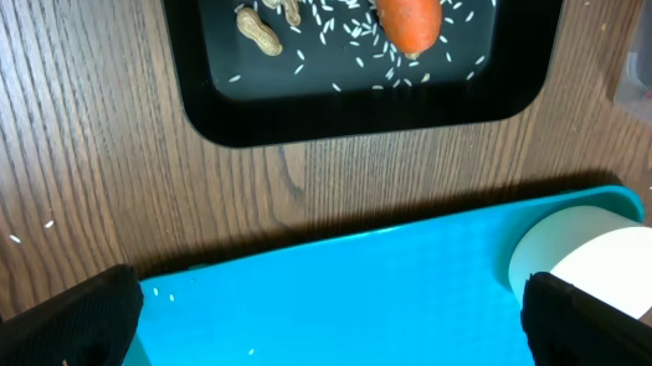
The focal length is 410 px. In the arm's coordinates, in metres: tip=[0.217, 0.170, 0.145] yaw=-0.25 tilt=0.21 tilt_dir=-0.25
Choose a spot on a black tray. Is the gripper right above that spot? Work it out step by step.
Black tray: at (286, 107)
Going straight down, the gripper lands at: (275, 89)
Gap right in the picture ≈ 0.005 m
Gap up in the picture ≈ -0.009 m
Picture right, in the arm's axes = (cos(yaw), sin(yaw)) = (cos(-0.25), sin(-0.25)) = (0.969, -0.247)
Picture up, in the arm's axes = (-sin(yaw), cos(yaw)) = (0.247, 0.969)
Move = gap right * picture right + gap up * picture up = 0.005 * (0.969, -0.247) + (-0.009) * (0.247, 0.969) = (0.003, -0.010) m
Goal = tip + move = (0.217, 0.170) + (0.003, -0.010) = (0.220, 0.160) m
Length of the move = sqrt(0.003^2 + (-0.010)^2) = 0.010 m
Lined up (within 0.02 m)? 0.010 < 0.02, so yes
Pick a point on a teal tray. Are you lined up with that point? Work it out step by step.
Teal tray: at (390, 297)
Going straight down, the gripper lands at: (275, 89)
Gap right in the picture ≈ 0.083 m
Gap up in the picture ≈ -0.178 m
Picture right, in the arm's axes = (cos(yaw), sin(yaw)) = (cos(-0.25), sin(-0.25)) = (0.969, -0.247)
Picture up, in the arm's axes = (-sin(yaw), cos(yaw)) = (0.247, 0.969)
Move = gap right * picture right + gap up * picture up = 0.083 * (0.969, -0.247) + (-0.178) * (0.247, 0.969) = (0.036, -0.193) m
Goal = tip + move = (0.217, 0.170) + (0.036, -0.193) = (0.253, -0.023) m
Length of the move = sqrt(0.036^2 + (-0.193)^2) = 0.196 m
Lined up (within 0.02 m)? 0.196 >= 0.02, so no
